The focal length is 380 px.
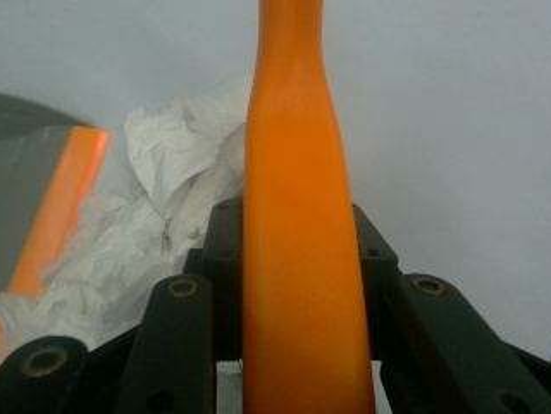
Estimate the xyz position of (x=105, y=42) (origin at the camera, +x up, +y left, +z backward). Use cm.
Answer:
(9.2, 9.5, -20.2)

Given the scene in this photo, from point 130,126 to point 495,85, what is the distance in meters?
0.17

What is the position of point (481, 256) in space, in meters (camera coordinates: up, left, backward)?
(-0.018, -0.074, -0.141)

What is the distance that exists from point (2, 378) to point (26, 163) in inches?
6.05

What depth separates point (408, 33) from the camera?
0.614ft

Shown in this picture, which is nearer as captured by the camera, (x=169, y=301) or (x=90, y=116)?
(x=169, y=301)

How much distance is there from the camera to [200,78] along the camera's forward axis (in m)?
0.19

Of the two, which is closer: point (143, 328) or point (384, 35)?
point (143, 328)

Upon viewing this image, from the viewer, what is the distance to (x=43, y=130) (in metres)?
0.18

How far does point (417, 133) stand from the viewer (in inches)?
6.44

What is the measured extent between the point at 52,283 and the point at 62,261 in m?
0.01

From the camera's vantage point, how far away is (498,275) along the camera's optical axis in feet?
0.45

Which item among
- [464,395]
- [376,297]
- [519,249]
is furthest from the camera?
[519,249]

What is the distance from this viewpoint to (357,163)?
160 millimetres

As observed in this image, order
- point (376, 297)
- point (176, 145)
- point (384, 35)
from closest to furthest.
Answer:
point (376, 297) < point (176, 145) < point (384, 35)

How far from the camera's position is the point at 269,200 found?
8.0cm

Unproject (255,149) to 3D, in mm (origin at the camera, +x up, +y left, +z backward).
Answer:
(13, 5, -87)

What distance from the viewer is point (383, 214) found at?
150 mm

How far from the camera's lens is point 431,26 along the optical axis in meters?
0.19

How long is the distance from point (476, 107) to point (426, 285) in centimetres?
12.2

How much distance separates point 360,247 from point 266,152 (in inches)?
1.17

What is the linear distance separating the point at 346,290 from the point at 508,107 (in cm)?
13.9

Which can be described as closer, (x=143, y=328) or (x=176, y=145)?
(x=143, y=328)
